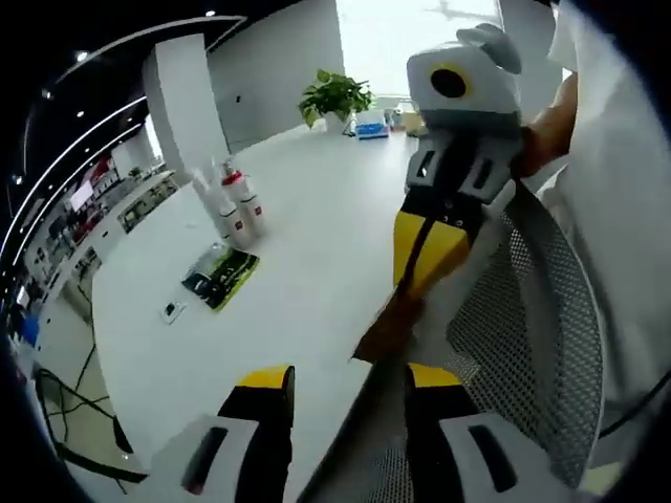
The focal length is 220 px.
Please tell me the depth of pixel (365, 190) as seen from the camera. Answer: 479 mm
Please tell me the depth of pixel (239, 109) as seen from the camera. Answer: 2307 mm
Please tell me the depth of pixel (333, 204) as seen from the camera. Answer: 447 mm
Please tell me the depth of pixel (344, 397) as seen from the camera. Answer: 188 mm
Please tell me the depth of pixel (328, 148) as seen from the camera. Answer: 798 mm
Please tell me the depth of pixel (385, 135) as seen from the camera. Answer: 821 mm
